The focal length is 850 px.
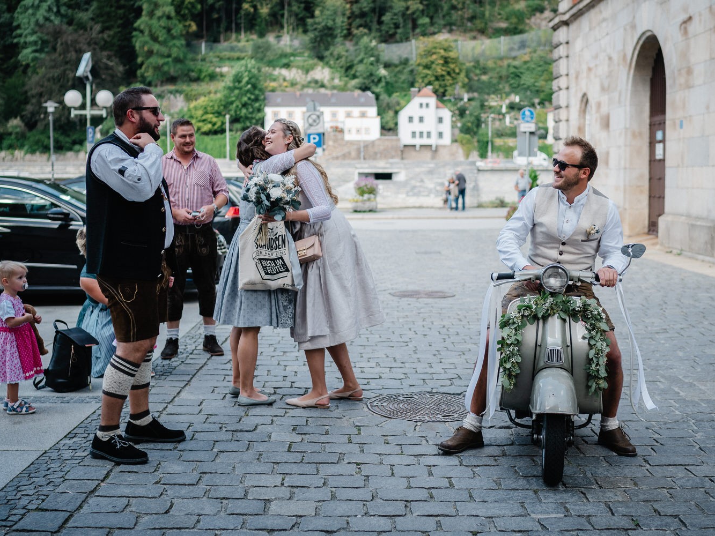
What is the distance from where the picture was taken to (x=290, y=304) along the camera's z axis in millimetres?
5741

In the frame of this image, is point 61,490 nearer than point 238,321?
Yes

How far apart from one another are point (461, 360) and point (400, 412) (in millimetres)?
1778

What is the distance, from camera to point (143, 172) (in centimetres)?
431

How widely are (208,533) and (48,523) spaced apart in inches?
28.2

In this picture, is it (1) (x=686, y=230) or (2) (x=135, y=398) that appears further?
(1) (x=686, y=230)

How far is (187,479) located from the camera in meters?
4.26

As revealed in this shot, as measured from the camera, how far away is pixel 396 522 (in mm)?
3731

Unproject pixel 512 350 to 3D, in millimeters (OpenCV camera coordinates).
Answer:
(797, 426, 4385)

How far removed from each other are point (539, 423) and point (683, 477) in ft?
2.43

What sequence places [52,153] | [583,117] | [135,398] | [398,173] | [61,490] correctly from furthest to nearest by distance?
[398,173], [52,153], [583,117], [135,398], [61,490]

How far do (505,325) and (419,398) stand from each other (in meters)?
1.67

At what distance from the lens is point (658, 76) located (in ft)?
61.1

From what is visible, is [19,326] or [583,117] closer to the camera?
[19,326]

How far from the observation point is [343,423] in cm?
537

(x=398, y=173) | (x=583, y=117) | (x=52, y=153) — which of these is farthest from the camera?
(x=398, y=173)

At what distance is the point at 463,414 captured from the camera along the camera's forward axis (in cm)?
553

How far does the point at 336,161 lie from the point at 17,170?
28280 millimetres

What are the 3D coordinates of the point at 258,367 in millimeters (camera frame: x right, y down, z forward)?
(-823, 825, 7046)

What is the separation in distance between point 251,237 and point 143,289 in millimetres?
1155

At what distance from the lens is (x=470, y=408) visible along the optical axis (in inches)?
189

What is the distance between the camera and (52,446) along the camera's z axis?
4820mm

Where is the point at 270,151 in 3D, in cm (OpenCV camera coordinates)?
(-58, -77, 563)
